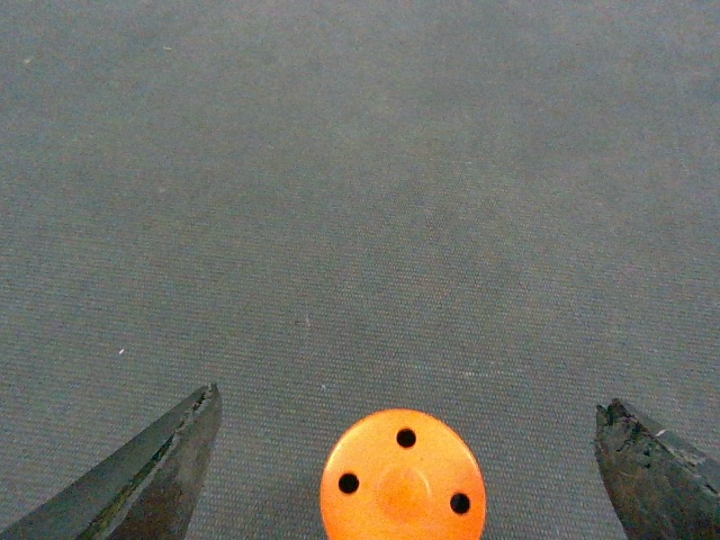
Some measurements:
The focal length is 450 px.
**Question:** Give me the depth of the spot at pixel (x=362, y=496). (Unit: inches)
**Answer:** 4.6in

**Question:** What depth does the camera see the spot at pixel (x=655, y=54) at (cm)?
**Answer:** 35.8cm

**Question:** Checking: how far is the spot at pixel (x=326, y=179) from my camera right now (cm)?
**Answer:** 28.3cm

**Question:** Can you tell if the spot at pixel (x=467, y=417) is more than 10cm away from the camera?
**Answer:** yes

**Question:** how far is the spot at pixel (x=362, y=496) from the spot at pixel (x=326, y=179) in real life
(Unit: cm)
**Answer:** 20.6cm

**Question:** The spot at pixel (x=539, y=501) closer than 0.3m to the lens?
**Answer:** yes

